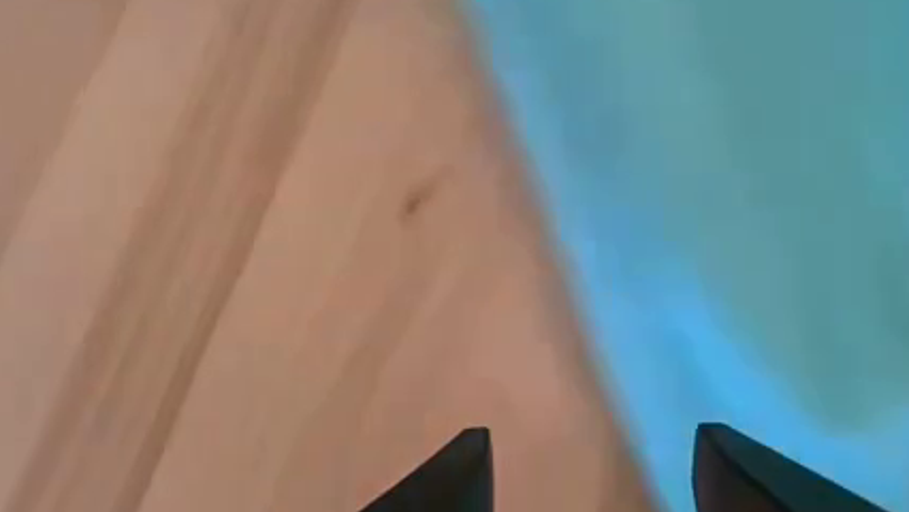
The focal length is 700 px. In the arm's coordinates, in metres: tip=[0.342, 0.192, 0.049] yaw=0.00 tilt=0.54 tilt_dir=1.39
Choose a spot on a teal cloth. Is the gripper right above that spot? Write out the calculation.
Teal cloth: at (871, 167)
Where the gripper would land: (551, 470)
Gap right in the image ≈ 0.082 m
Gap up in the image ≈ 0.075 m
Image right, in the arm's axes = (cos(yaw), sin(yaw)) = (cos(0.00), sin(0.00)) = (1.000, 0.000)
Image up, in the arm's axes = (-sin(yaw), cos(yaw)) = (0.000, 1.000)
Move = gap right × image right + gap up × image up = 0.082 × (1.000, 0.000) + 0.075 × (0.000, 1.000) = (0.082, 0.075) m
New position = tip + move = (0.342, 0.192) + (0.082, 0.075) = (0.424, 0.267) m
Length of the move = √(0.082² + 0.075²) = 0.111 m
Lined up (within 0.02 m)? 0.111 ≥ 0.02, so no
